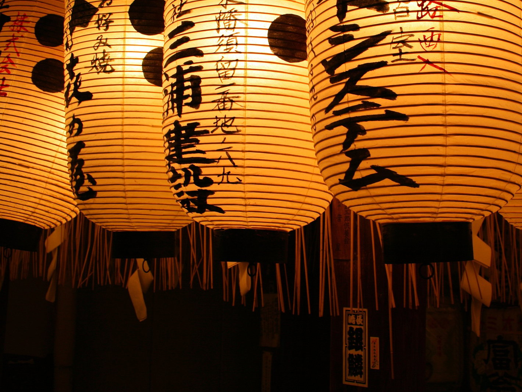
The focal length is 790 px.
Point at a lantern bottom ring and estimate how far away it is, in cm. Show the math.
Location: (427, 242)
Edges: (383, 244), (471, 241)
Span in the image = sqrt((471 - 383)^2 + (244 - 241)^2) = 88 px
Physical span ≈ 18.5 cm
Distance from the camera = focal length * physical span / span in the image = 790 * 18.5 / 88 = 166.1 cm
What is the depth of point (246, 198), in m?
1.811
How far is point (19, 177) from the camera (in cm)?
220.3
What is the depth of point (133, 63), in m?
2.034
